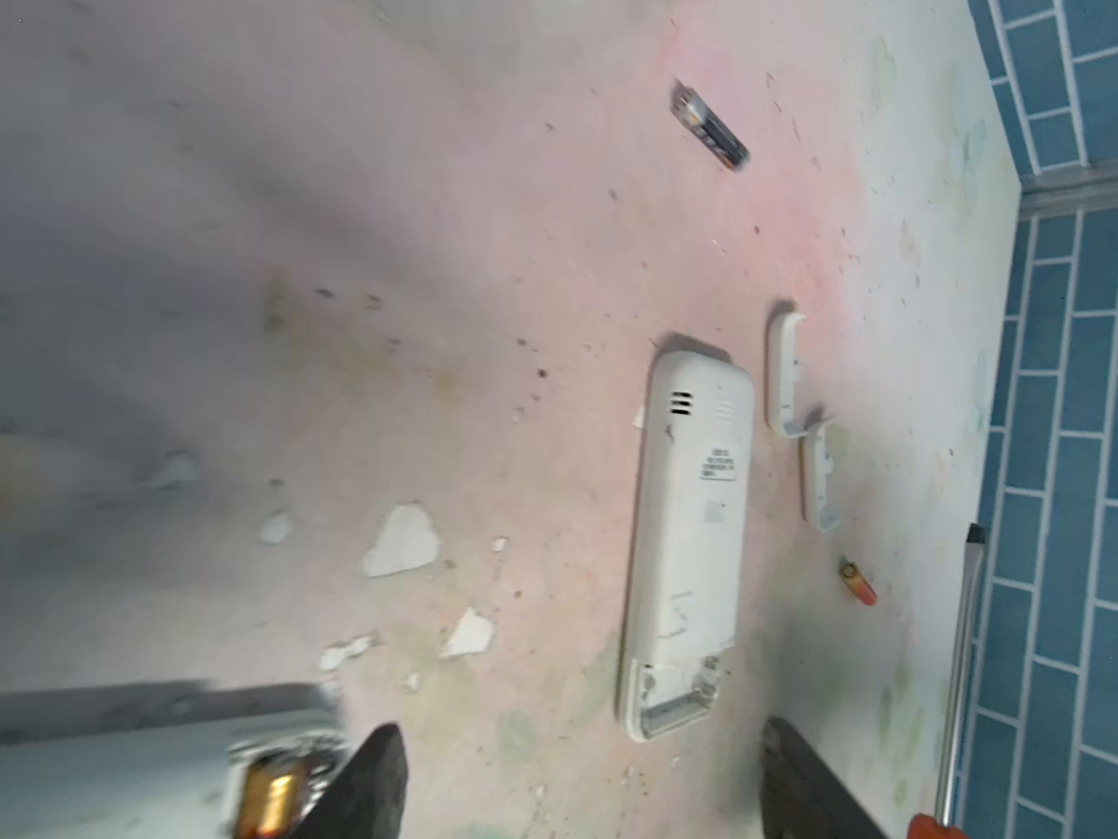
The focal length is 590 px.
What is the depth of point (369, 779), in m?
0.080
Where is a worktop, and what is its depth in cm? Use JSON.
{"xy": [124, 197], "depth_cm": 11.1}
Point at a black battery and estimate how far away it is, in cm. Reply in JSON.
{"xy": [710, 127], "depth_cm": 22.7}
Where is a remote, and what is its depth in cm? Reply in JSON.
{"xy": [32, 806], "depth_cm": 10.2}
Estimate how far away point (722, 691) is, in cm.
27.0
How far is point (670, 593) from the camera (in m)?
0.208
